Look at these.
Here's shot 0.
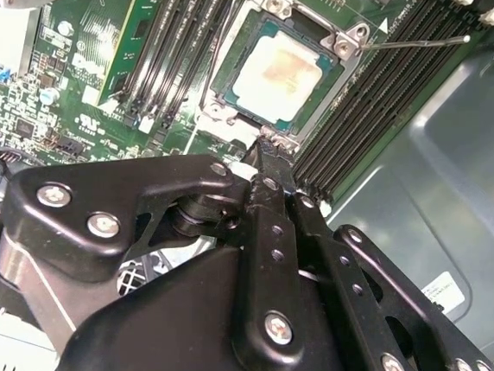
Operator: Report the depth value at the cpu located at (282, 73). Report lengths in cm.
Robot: around 20.0 centimeters
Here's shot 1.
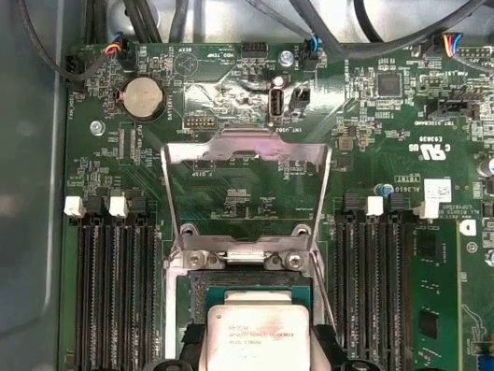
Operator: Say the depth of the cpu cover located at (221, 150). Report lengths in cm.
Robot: around 18.2 centimeters
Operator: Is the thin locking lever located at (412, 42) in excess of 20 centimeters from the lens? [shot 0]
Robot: no
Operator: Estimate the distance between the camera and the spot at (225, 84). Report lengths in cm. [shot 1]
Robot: around 18.7 centimeters
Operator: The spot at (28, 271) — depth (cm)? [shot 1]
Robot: around 15.5 centimeters
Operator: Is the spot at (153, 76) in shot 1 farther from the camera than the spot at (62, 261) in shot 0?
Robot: yes
